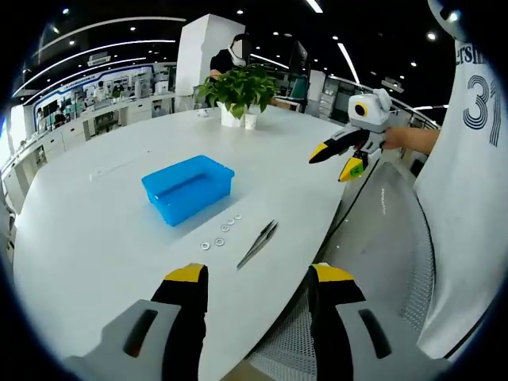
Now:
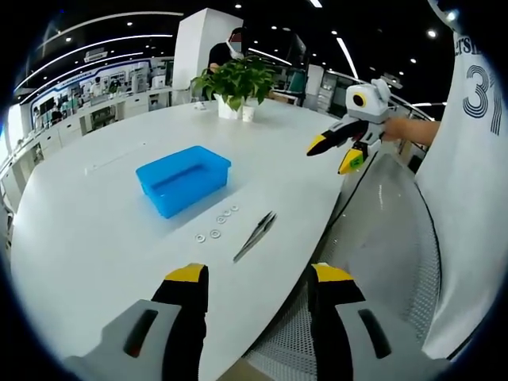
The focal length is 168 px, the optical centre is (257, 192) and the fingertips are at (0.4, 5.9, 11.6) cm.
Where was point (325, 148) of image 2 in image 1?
[327, 156]
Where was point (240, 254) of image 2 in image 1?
[244, 261]
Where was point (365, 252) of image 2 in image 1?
[365, 258]
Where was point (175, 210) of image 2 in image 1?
[181, 218]
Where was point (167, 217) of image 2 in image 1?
[172, 225]
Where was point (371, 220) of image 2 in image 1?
[371, 227]
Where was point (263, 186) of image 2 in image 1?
[266, 195]
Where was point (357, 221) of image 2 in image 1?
[358, 228]
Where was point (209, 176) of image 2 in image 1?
[213, 185]
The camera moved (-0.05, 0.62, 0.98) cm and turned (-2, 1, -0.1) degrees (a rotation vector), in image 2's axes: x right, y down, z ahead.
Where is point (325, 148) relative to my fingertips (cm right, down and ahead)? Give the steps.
In image 1: (327, 156)
Lens distortion: small
Corrected for the turn = (327, 156) rotated by (2, -1, 0.1) degrees = (324, 150)
Shift in y = 150 − 148 = 2 px, too small to triangulate
Depth ≈ 27.6 cm
Right of the camera ≈ 12.3 cm
Down from the camera ≈ -7.8 cm
Offset = (right, down, depth) − fingertips = (12.3, -7.8, 27.6) − (0.4, 5.9, 11.6) = (11.9, -13.7, 16.0) cm
Between the fingers? no
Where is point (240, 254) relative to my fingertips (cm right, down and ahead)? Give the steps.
In image 1: (244, 261)
Lens distortion: small
Corrected for the turn = (244, 261) rotated by (2, -1, 0.1) degrees = (241, 254)
Shift in x = 241 − 240 = 1 px, too small to triangulate
Depth ≈ 23.2 cm
Right of the camera ≈ -2.4 cm
Down from the camera ≈ 9.1 cm
Offset = (right, down, depth) − fingertips = (-2.4, 9.1, 23.2) − (0.4, 5.9, 11.6) = (-2.8, 3.2, 11.6) cm
Between the fingers? no
